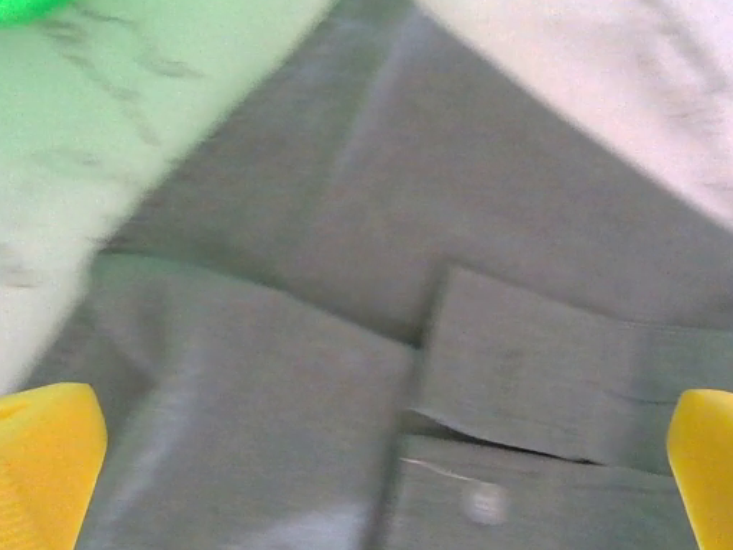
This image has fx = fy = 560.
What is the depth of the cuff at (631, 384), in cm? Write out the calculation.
Actual size ≈ 4.9 cm
Opposite edges: (614, 464), (645, 325)
Apparent size = √((645 − 614)² + (464 − 325)²) = 142 px
Depth = focal length × actual size ÷ apparent size = 560 × 4.9 ÷ 142 = 19.3 cm
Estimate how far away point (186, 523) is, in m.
0.173
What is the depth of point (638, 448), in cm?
19.3
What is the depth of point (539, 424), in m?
0.187
